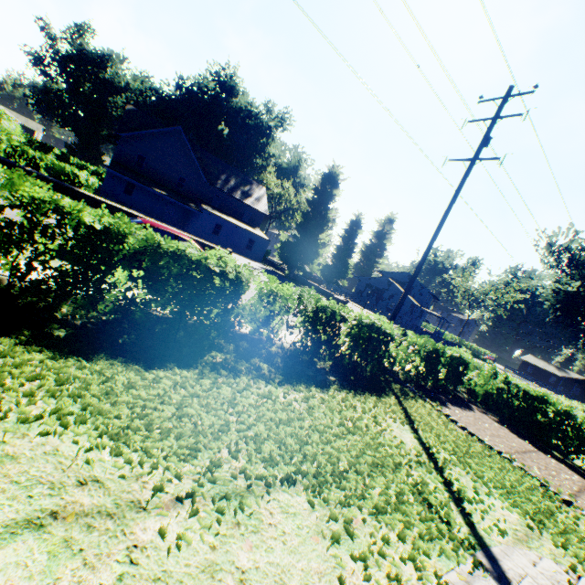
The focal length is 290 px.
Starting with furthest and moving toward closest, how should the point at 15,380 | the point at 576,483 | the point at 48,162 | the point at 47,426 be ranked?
the point at 48,162 > the point at 576,483 > the point at 15,380 > the point at 47,426

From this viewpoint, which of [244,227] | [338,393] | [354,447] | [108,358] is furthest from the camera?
[244,227]

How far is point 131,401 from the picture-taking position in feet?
11.5

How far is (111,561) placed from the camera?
80.2 inches

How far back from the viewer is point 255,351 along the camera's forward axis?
7180 millimetres

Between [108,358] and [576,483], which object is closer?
[108,358]

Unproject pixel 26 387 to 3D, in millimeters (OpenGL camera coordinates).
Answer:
(-2843, -1009, -3121)

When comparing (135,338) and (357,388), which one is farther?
(357,388)

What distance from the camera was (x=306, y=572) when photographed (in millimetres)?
2572

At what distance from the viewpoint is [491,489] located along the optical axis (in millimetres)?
5758

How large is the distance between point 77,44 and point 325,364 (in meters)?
88.9

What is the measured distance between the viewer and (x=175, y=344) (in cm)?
566

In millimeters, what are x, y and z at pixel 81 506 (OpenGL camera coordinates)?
(-1640, -1669, -2277)

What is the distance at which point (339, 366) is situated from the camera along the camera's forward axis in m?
9.02

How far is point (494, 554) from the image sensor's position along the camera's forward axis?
3922mm

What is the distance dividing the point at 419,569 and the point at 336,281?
54.4 m

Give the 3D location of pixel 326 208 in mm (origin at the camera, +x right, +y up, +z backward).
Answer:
(4406, 10749, -37594)

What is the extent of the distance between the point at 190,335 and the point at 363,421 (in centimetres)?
401

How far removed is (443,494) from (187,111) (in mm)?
57407

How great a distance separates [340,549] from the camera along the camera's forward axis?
294 cm

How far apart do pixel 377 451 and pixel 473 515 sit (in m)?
1.64

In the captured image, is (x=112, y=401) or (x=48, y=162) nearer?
(x=112, y=401)

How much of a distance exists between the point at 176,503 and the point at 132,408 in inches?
52.1
